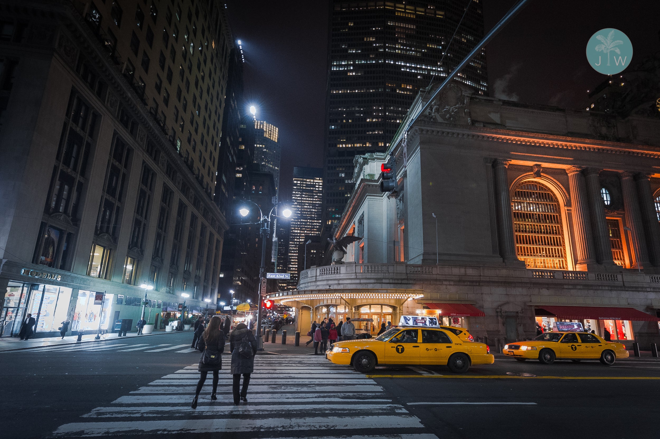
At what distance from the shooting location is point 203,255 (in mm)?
69938

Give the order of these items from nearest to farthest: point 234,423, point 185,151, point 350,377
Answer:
point 234,423 → point 350,377 → point 185,151

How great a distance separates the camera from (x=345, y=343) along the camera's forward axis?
1332 centimetres

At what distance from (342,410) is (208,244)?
70.5 metres

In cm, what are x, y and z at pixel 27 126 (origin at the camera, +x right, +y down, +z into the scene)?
(-2075, -641, 2516)

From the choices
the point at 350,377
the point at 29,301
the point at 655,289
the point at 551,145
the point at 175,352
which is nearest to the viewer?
the point at 350,377

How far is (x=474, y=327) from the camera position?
27547 mm

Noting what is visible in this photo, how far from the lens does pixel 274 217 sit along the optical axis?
25453 mm

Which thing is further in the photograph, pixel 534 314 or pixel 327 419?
pixel 534 314

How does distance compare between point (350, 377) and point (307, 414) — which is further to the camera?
point (350, 377)

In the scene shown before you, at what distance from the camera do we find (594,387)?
36.1 ft

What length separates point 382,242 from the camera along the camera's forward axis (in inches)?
1975

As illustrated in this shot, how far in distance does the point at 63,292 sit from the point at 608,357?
3649 cm

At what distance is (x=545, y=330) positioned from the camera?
29.7m

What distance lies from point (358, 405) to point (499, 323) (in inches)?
944

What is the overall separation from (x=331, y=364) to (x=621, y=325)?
2814cm

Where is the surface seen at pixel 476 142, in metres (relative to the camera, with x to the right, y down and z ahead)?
(14.81, -7.85, 37.12)

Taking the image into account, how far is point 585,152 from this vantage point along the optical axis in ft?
127

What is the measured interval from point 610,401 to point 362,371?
7019mm

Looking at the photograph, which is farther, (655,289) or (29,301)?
(655,289)

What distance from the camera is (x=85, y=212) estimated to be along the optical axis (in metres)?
31.4

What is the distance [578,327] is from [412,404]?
1780cm

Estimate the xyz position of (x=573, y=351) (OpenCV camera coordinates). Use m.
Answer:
(11.62, 6.30, 17.45)
